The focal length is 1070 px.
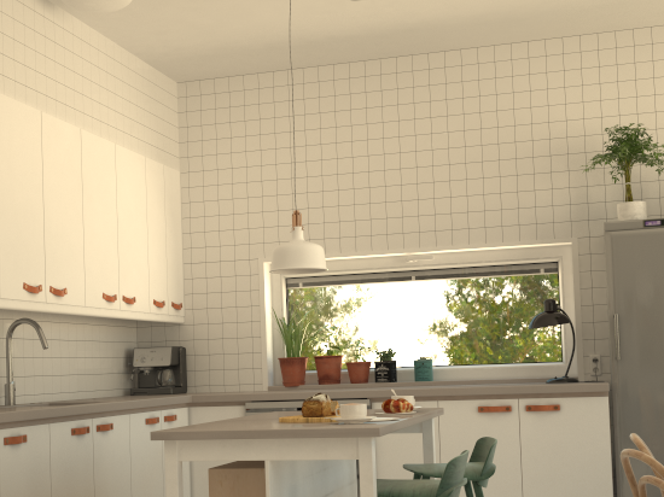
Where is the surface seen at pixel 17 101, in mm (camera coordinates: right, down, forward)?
(-1433, -667, 4875)

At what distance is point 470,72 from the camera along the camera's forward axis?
20.9 feet

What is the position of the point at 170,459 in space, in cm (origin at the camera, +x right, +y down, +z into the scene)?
(-55, 72, 359)

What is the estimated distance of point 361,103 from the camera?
6.53 m

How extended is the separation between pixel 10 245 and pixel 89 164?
945 mm

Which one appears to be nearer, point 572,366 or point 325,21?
point 325,21

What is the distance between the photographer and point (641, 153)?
580cm

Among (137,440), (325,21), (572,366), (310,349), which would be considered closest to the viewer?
(137,440)

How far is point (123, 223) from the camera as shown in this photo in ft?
19.3

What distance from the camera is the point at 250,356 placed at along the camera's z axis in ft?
21.5

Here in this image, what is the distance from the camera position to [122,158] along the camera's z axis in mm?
5937

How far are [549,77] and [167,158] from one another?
2.32 m

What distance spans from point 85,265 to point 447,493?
8.57 ft

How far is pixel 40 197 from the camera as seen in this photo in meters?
5.01

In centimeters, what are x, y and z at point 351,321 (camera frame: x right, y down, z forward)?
(12, 45, 659)

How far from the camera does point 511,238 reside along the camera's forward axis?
20.4 ft

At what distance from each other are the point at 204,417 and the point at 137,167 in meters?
1.48

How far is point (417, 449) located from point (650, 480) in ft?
9.98

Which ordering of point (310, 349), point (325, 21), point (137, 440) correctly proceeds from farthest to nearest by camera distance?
point (310, 349) → point (325, 21) → point (137, 440)

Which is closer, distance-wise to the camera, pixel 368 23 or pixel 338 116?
pixel 368 23

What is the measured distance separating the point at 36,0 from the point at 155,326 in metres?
2.31

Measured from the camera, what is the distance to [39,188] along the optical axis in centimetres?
500

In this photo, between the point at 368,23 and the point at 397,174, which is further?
the point at 397,174
